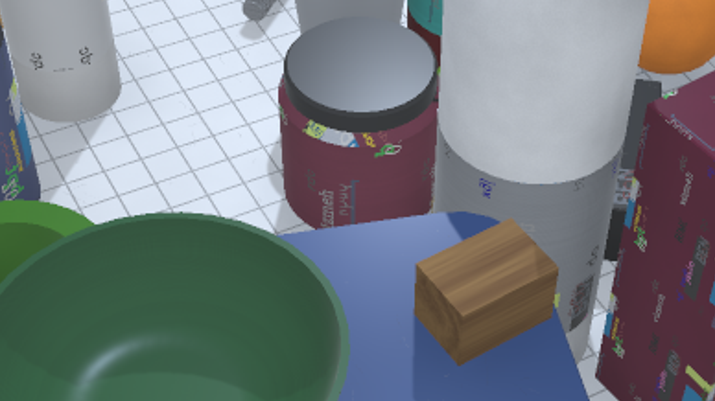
**Camera distance of the surface at (328,179) (inches)?**
approx. 30.8 inches

**Give me the depth of the bowl at (155,366). (Unit: inches)**
approx. 21.0 inches

**As seen in the photo, which lies farther from the camera: the surface at (410,80) or the block at (485,291)?**
the surface at (410,80)

